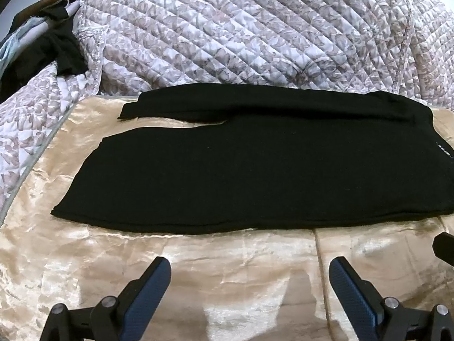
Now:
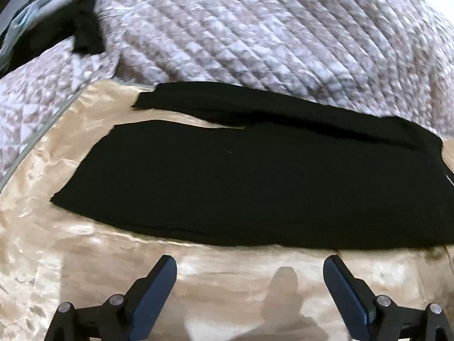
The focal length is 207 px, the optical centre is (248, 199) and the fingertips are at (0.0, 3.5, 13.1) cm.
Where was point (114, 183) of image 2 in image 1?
[106, 191]
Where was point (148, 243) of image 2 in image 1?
[136, 239]
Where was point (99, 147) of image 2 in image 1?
[90, 160]
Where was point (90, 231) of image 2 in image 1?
[86, 234]
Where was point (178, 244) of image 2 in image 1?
[161, 237]
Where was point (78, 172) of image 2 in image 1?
[73, 185]
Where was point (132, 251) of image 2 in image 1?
[122, 247]
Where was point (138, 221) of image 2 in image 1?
[132, 221]
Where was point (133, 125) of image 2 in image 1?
[120, 135]
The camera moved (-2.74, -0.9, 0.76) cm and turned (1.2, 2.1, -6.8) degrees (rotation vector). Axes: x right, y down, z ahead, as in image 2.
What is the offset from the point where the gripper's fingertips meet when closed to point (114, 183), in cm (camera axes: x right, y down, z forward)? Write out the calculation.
Same point in image 1: (106, 191)
Lens distortion: too large to triangulate
Depth: about 17.4 cm
Right of the camera: about -13.3 cm
Down from the camera: about -1.6 cm
From the fingertips = (right, down, depth) - fingertips = (-13.3, -1.6, 17.4) - (0.0, 3.5, 13.1) = (-13.3, -5.1, 4.3) cm
Between the fingers? no
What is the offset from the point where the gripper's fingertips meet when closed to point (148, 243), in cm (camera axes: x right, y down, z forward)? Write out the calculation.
Same point in image 1: (136, 239)
Lens distortion: too large to triangulate
Depth: about 14.7 cm
Right of the camera: about -7.8 cm
Down from the camera: about 3.5 cm
From the fingertips = (right, down, depth) - fingertips = (-7.8, 3.5, 14.7) - (0.0, 3.5, 13.1) = (-7.8, 0.0, 1.6) cm
Between the fingers? no
